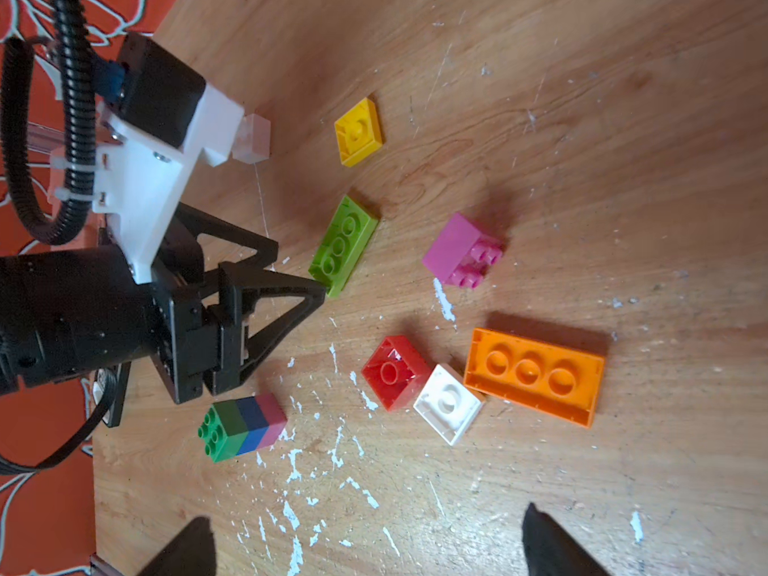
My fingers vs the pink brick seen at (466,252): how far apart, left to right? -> 4.8 cm right
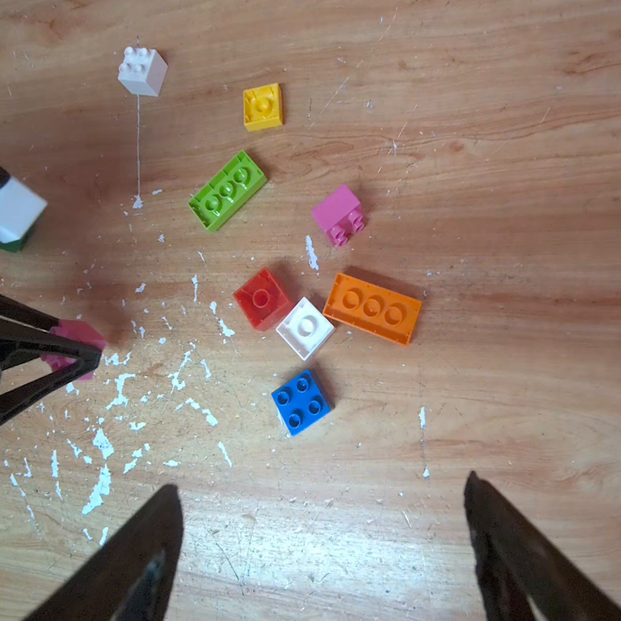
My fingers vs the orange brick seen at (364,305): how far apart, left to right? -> 2.6 cm right
